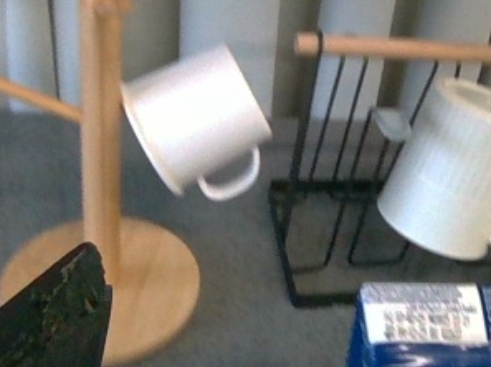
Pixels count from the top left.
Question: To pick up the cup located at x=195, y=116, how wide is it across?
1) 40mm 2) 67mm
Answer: 2)

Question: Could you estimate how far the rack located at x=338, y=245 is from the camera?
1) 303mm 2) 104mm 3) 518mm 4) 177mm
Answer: 3)

